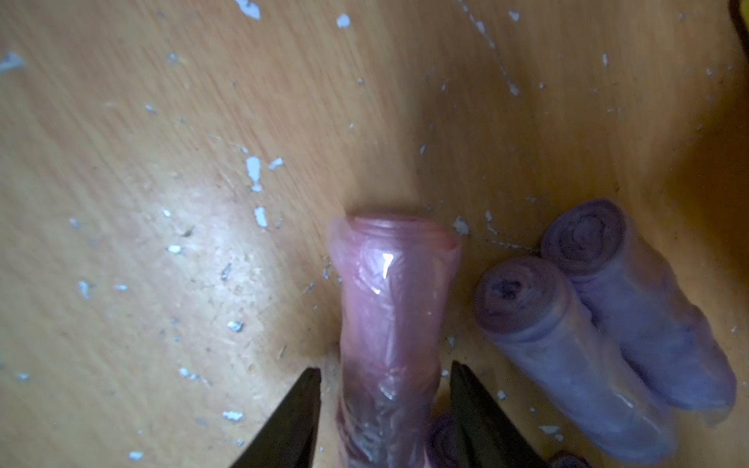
Tool tip up/down in camera frame to the lavender roll at (x=622, y=278):
up
end effector to the lavender roll at (x=622, y=278) axial:
0.6 in
lateral correction for the lavender roll at (x=622, y=278):
right
